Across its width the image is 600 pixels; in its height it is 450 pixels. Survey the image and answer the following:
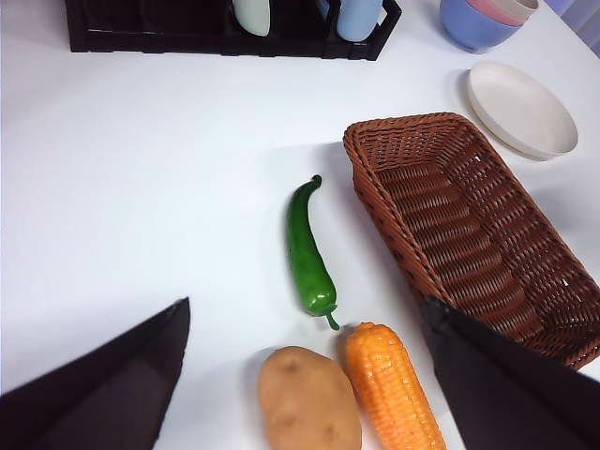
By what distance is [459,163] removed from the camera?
1.618 ft

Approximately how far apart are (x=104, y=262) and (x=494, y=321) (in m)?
0.353

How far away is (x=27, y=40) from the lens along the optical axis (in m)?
0.440

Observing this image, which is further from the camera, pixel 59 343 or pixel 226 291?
pixel 226 291

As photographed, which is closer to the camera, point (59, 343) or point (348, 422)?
point (348, 422)

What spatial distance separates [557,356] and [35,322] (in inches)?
15.84

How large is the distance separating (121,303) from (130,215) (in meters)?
0.082

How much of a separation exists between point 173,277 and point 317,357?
14.2cm

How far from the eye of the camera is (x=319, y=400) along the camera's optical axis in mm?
274

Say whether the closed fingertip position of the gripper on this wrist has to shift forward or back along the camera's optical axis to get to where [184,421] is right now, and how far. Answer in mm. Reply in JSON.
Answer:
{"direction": "forward", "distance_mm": 175}

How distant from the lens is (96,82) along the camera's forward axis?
441mm

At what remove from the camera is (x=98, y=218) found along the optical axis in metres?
0.365

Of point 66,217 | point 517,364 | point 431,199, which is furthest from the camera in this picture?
point 431,199

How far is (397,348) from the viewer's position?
0.329 metres

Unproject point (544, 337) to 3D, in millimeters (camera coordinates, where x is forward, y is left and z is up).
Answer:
(399, -221, -105)

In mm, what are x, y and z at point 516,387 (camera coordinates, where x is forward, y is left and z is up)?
(84, -41, -32)

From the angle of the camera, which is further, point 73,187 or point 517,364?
point 73,187

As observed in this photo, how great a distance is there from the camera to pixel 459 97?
0.665 meters

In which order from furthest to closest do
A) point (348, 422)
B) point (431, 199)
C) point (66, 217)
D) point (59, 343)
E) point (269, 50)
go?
point (269, 50) → point (431, 199) → point (66, 217) → point (59, 343) → point (348, 422)

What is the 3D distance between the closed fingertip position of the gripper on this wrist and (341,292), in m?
0.277

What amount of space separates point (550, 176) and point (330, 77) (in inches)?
14.00

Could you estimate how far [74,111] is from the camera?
0.415 meters

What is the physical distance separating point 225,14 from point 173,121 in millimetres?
150

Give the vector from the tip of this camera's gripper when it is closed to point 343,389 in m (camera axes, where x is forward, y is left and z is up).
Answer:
(0.157, -0.025, -0.085)

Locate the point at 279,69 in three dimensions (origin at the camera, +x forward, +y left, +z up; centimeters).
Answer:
(55.3, 3.5, 20.2)

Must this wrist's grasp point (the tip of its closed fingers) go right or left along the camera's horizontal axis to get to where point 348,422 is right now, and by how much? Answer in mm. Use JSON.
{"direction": "right", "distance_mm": 27}

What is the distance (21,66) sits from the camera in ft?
1.382
